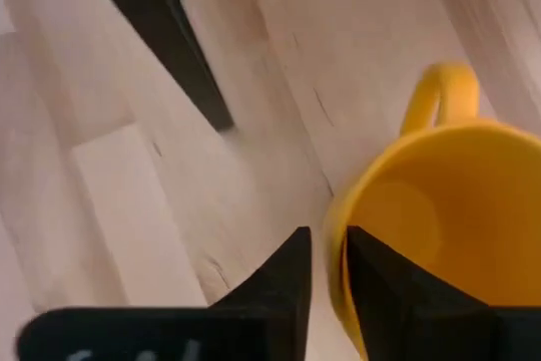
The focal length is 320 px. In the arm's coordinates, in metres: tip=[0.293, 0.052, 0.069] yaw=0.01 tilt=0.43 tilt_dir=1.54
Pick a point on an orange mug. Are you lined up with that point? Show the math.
Orange mug: pixel (483, 221)
Going straight down, the gripper lands at: (316, 223)
Error right in the image ≈ 0.073 m
Error up in the image ≈ 0.003 m
Image right, in the arm's axes = (cos(yaw), sin(yaw)) = (cos(0.01), sin(0.01)) = (1.000, 0.010)
Image up, in the arm's axes = (-sin(yaw), cos(yaw)) = (-0.010, 1.000)
Move = error right × image right + error up × image up = 0.073 × (1.000, 0.010) + 0.003 × (-0.010, 1.000) = (0.073, 0.004) m
New position = tip + move = (0.293, 0.052) + (0.073, 0.004) = (0.366, 0.056) m
Length of the move = √(0.073² + 0.004²) = 0.073 m
Lined up (within 0.02 m)? 0.073 ≥ 0.02, so no
